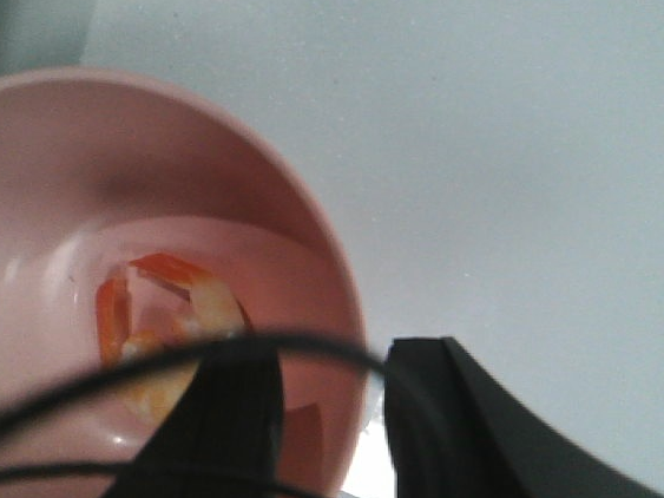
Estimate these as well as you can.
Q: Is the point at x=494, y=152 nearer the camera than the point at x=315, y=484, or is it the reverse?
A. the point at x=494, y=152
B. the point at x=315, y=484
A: B
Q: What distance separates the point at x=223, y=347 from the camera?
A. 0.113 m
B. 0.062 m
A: A
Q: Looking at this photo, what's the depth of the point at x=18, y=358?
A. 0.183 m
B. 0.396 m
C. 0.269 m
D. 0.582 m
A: A
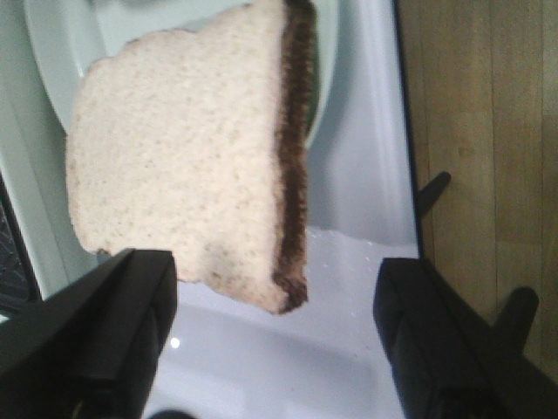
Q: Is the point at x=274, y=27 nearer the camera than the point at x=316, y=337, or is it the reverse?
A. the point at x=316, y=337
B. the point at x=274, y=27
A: B
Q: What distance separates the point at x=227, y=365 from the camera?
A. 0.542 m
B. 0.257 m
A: B
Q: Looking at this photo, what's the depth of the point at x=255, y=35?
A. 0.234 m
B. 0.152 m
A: B
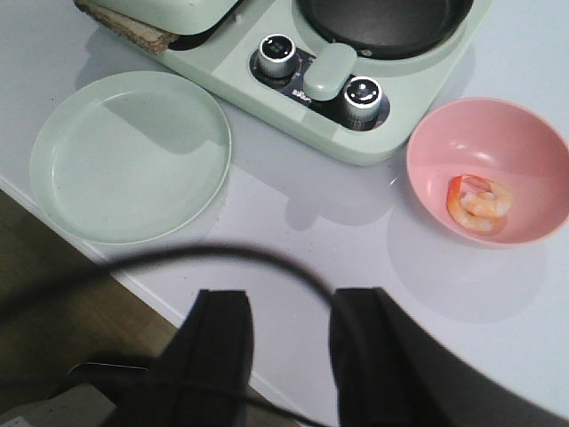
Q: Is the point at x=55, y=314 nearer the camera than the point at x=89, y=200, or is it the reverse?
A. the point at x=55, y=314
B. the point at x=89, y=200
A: B
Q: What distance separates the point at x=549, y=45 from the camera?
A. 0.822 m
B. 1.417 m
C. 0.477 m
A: C
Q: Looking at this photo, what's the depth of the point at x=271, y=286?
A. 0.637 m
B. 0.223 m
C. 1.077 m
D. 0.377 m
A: D
